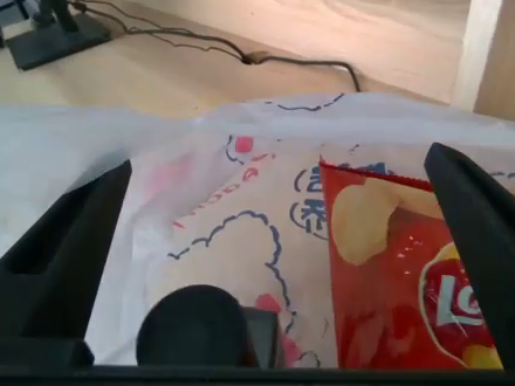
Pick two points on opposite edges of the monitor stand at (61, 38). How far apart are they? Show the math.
Actual span ≈ 17.0 cm
Opposite edges: (13, 56), (102, 24)
Apparent span = √((102 - 13)² + (56 - 24)²) = 95 px
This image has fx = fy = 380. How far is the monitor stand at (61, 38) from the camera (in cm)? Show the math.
Depth = focal length · actual span / apparent span = 380 · 17.0 / 95 = 68.0 cm
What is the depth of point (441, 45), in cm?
36.0
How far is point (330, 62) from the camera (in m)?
0.478
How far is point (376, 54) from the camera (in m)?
0.424
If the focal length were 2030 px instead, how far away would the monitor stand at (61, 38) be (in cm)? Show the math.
Depth = focal length · actual span / apparent span = 2030 · 17.0 / 95 = 363.3 cm
